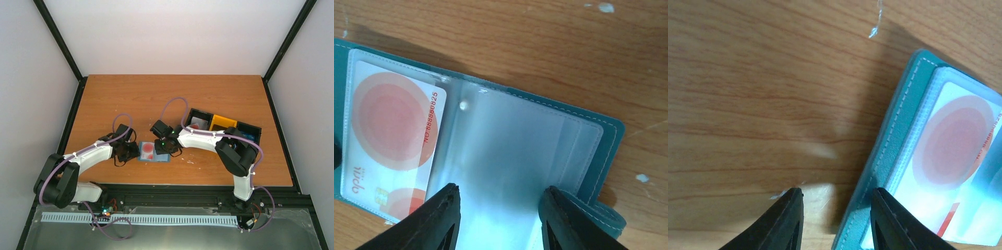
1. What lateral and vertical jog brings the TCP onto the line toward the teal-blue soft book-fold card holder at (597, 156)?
45 millimetres right, 14 millimetres up
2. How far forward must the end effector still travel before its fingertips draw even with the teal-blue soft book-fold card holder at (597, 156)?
11 millimetres
